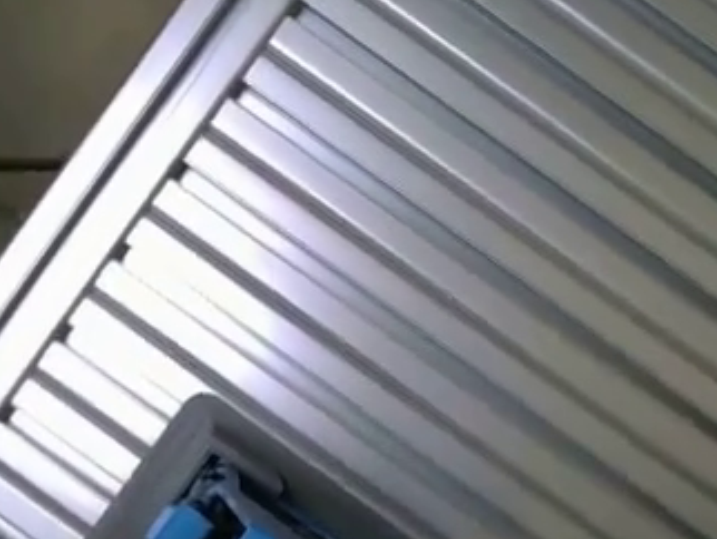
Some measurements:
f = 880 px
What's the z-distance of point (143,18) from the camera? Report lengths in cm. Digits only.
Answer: 123
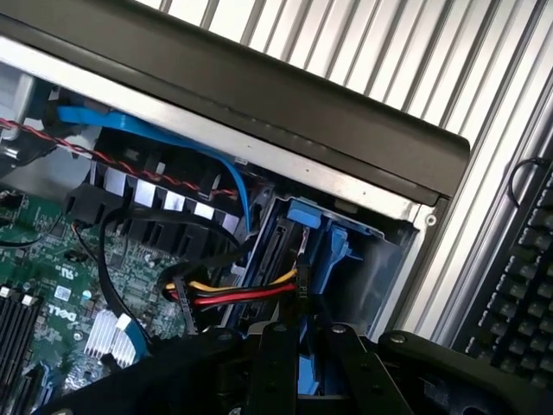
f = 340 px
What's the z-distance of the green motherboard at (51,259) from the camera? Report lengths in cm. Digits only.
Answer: 31
